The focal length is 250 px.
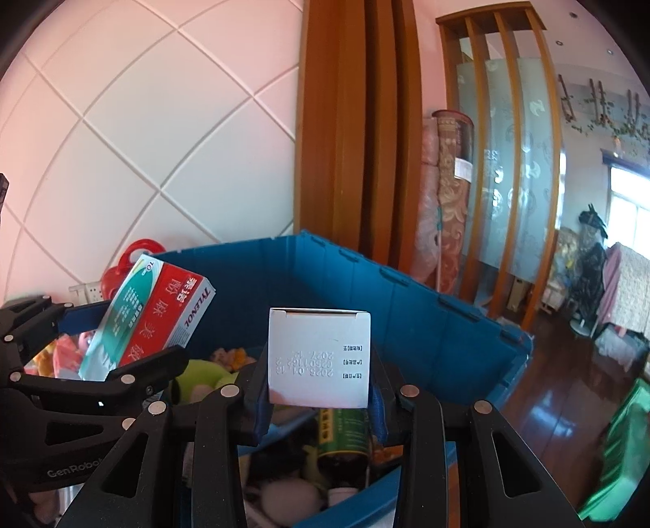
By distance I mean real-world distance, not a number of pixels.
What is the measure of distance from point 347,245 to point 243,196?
375 millimetres

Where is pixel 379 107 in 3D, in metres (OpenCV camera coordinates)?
(0.195, -0.557, 0.672)

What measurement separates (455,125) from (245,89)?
2.825 feet

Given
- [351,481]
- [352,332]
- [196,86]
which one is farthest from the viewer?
[196,86]

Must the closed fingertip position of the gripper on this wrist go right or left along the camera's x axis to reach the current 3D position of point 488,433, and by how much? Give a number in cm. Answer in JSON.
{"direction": "right", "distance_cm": 4.8}

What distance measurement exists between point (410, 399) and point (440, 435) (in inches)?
0.75

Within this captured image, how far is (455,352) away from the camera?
0.272 meters

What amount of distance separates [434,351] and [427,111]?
1.143 m

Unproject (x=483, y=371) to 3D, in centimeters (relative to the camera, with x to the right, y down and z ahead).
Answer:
(19.3, 11.1, 23.5)

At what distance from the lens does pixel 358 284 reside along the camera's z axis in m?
0.434

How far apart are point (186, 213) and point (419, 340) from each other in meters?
0.709

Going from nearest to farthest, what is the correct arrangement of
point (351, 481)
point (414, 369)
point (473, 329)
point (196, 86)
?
point (351, 481)
point (473, 329)
point (414, 369)
point (196, 86)

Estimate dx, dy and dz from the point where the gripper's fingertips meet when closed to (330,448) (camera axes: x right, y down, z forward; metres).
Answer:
(0.008, 0.120, 0.061)

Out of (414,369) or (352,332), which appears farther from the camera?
(414,369)

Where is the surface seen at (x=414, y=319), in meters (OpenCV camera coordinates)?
(0.133, 0.059, 0.331)

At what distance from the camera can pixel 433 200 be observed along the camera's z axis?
94.4cm

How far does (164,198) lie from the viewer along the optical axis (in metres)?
0.623

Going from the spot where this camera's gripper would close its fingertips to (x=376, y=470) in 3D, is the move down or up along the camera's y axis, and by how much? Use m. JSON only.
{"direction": "down", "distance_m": 0.180}

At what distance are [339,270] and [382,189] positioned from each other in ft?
1.480

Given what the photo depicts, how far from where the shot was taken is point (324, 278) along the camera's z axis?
0.526 meters

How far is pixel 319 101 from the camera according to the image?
624 mm

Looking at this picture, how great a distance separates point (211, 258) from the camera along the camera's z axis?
53.2cm

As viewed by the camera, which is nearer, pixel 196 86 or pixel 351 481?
pixel 351 481

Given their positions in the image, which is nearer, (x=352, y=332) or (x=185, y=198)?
(x=352, y=332)

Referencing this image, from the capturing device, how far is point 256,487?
183mm

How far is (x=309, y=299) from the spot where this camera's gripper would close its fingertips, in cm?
45.7

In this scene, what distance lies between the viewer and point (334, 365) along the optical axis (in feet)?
0.270
